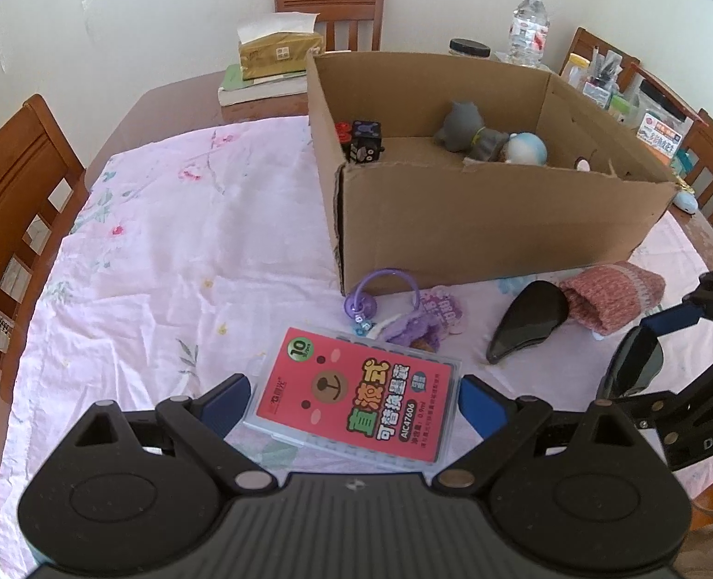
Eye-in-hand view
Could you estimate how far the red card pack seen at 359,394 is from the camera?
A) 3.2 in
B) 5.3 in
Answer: B
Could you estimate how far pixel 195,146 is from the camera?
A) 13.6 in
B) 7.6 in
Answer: A
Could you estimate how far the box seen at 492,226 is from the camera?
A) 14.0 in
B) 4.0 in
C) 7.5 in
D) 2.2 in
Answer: C
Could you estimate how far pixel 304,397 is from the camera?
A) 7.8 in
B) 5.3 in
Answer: B
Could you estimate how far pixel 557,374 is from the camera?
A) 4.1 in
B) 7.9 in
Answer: B
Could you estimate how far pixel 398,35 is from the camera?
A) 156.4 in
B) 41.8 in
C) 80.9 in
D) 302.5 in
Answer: B
